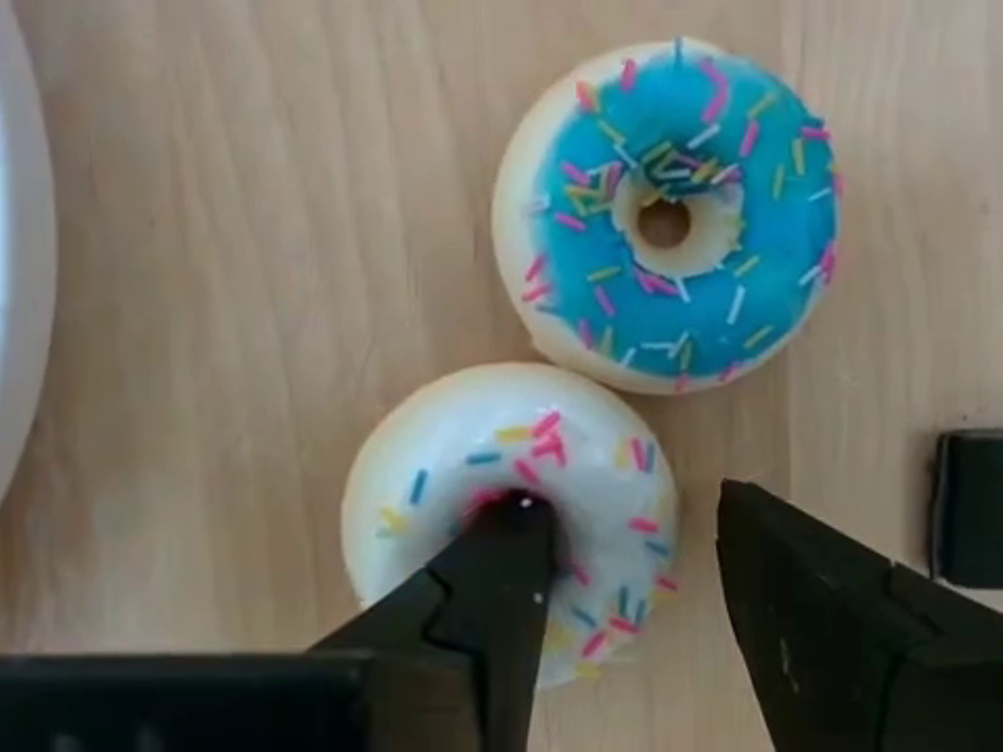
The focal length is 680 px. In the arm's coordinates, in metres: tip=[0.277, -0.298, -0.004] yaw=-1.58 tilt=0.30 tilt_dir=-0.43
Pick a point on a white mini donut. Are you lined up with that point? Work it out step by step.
White mini donut: pixel (612, 501)
Where the gripper would land: (627, 499)
Error right in the picture ≈ -0.005 m
Error up in the picture ≈ 0.003 m
Picture right, in the arm's axes = (cos(yaw), sin(yaw)) = (cos(-1.58), sin(-1.58)) = (-0.009, -1.000)
Picture up, in the arm's axes = (-sin(yaw), cos(yaw)) = (1.000, -0.009)
Move = error right * picture right + error up * picture up = -0.005 * (-0.009, -1.000) + 0.003 * (1.000, -0.009) = (0.003, 0.005) m
Target = tip + move = (0.277, -0.298) + (0.003, 0.005) = (0.280, -0.293) m
Distance to move = sqrt(0.003^2 + 0.005^2) = 0.006 m
Lined up (within 0.02 m)? 0.006 < 0.02, so yes
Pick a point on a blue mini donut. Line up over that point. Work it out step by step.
Blue mini donut: pixel (664, 208)
Where the gripper would land: (627, 499)
Error right in the picture ≈ 0.004 m
Error up in the picture ≈ 0.045 m
Picture right, in the arm's axes = (cos(yaw), sin(yaw)) = (cos(-1.58), sin(-1.58)) = (-0.009, -1.000)
Picture up, in the arm's axes = (-sin(yaw), cos(yaw)) = (1.000, -0.009)
Move = error right * picture right + error up * picture up = 0.004 * (-0.009, -1.000) + 0.045 * (1.000, -0.009) = (0.045, -0.004) m
Target = tip + move = (0.277, -0.298) + (0.045, -0.004) = (0.322, -0.302) m
Distance to move = sqrt(0.045^2 + (-0.004)^2) = 0.045 m
Lined up to begin with (within 0.02 m)? 0.045 >= 0.02, so no
